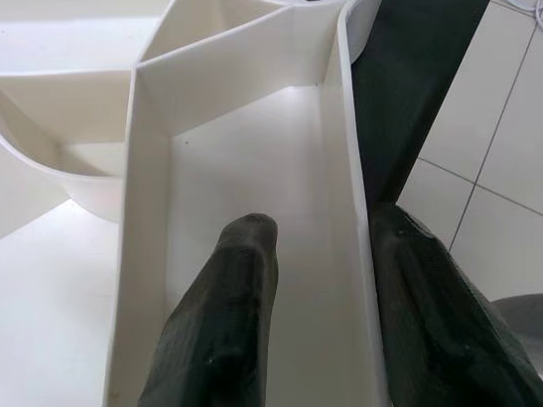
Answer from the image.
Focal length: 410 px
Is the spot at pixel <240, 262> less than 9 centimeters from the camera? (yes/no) yes
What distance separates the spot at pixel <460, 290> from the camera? 6.4 centimeters, roughly.
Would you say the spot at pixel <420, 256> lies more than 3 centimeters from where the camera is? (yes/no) yes
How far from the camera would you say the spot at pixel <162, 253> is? The depth is 14.6 centimeters.
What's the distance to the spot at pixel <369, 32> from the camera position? I'd say 16.7 centimeters.
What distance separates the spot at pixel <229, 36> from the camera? About 14.6 centimeters.
